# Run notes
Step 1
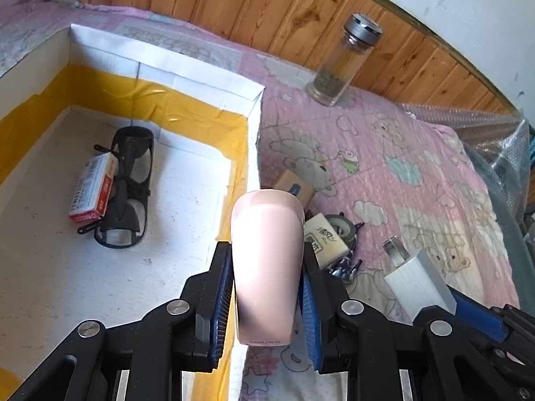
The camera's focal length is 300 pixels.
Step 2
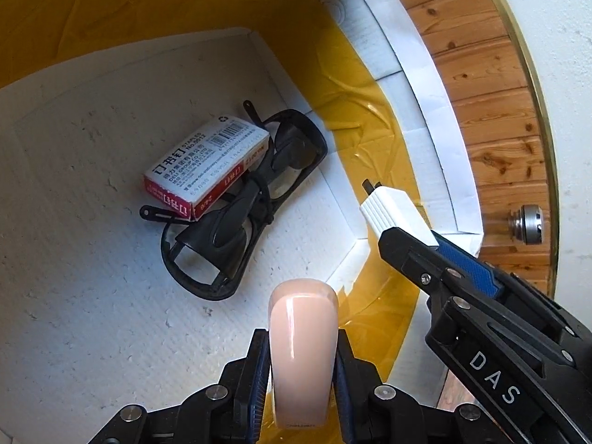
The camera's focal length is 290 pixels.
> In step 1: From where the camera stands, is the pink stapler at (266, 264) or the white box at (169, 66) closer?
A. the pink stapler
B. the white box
A. the pink stapler
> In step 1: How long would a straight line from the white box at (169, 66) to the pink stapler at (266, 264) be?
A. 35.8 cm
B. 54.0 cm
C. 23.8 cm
C. 23.8 cm
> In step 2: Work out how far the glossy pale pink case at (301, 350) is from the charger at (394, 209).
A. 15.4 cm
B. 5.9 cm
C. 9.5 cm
C. 9.5 cm
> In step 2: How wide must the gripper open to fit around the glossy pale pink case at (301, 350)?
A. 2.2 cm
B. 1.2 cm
A. 2.2 cm
